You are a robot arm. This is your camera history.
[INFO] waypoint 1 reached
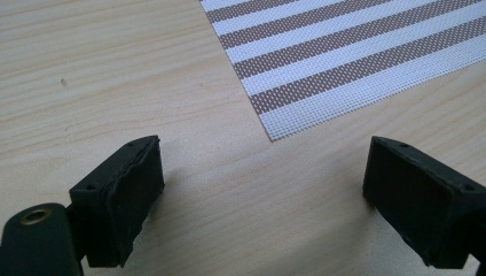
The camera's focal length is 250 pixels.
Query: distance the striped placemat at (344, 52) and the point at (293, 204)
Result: Roughly 9.0 cm.
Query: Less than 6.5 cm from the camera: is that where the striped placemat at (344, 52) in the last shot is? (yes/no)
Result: No.
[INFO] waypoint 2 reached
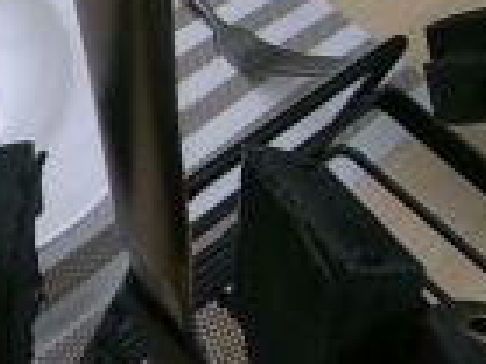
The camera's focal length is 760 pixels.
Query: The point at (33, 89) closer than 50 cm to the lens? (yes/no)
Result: Yes.
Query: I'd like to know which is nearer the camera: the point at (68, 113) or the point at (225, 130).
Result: The point at (68, 113).
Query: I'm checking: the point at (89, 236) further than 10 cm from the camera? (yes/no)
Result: Yes.
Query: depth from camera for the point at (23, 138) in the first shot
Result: Roughly 11.3 cm.
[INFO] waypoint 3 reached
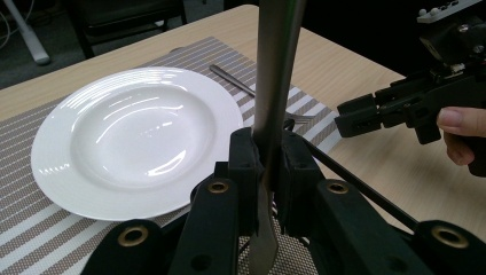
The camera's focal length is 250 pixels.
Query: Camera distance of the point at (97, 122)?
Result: Roughly 28.8 cm.
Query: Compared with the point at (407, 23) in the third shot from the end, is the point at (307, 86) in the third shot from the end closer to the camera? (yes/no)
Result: Yes.
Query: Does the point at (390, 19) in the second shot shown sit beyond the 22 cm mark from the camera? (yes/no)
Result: Yes.
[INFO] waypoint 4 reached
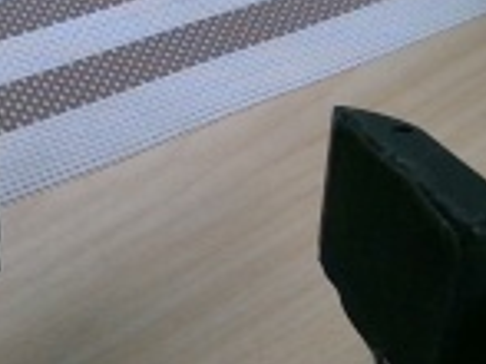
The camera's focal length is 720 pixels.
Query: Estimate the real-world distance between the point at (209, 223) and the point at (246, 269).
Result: Roughly 1.2 cm.
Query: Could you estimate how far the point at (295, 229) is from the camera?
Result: Roughly 15.7 cm.
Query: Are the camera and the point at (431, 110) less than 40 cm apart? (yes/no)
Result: Yes.
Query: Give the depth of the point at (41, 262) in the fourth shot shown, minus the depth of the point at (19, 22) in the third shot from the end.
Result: -17.0 cm.
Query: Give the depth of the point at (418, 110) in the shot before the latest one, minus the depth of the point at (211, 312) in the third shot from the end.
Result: -6.5 cm.
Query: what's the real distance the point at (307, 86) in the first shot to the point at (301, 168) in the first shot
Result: Roughly 4.4 cm.
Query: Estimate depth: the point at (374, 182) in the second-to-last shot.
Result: Roughly 28.1 cm.
